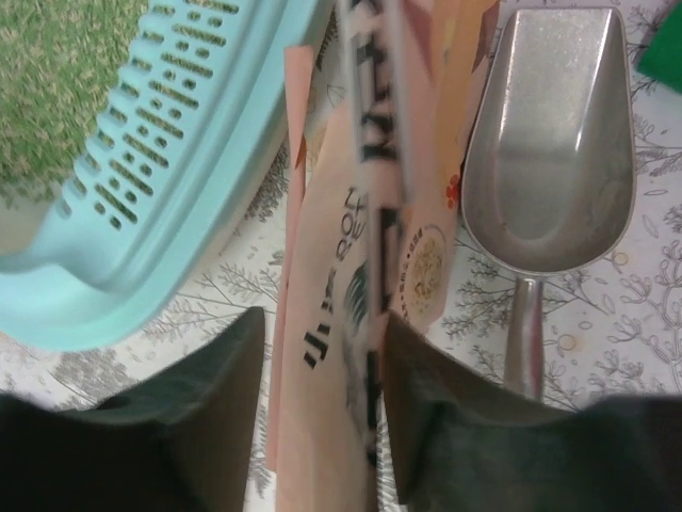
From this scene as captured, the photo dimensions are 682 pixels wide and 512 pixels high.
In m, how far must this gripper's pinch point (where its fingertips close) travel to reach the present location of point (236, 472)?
0.064

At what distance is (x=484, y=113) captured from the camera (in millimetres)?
257

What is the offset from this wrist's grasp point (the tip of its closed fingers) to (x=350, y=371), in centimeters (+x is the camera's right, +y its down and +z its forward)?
(0.9, 1.3, -1.6)

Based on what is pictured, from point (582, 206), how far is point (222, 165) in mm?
193

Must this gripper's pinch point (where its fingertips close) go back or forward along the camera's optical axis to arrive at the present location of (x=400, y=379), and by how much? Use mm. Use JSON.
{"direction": "back", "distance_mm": 54}

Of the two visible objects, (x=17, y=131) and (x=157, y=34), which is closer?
(x=157, y=34)

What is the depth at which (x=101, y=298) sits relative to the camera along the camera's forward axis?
207 mm

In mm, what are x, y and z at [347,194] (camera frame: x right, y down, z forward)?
(2, -18, 137)

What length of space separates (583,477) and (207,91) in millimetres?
200

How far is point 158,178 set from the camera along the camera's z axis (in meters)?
0.202

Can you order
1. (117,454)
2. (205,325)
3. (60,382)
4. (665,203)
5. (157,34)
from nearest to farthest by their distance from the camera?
1. (117,454)
2. (157,34)
3. (665,203)
4. (205,325)
5. (60,382)

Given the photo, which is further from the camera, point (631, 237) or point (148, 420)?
point (631, 237)

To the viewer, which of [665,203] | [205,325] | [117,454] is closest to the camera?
[117,454]

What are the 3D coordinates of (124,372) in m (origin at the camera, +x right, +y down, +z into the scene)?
(-0.157, 0.084, 0.325)

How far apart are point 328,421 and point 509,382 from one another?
0.170 m

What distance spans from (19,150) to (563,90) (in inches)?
14.72

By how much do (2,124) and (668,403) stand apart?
0.417m

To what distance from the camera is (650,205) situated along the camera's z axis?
25.8 cm

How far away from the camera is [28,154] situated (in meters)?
0.334

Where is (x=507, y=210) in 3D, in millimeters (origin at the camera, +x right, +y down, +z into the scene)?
(96, -26, 270)

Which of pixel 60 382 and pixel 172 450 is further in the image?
pixel 60 382

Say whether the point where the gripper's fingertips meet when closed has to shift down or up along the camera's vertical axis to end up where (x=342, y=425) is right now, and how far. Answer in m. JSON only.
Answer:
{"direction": "down", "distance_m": 0.029}

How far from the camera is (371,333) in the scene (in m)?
0.133

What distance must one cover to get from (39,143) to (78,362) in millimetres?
165

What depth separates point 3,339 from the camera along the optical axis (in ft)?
1.143

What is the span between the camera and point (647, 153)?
258 mm

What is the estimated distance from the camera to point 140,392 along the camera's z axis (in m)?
0.081
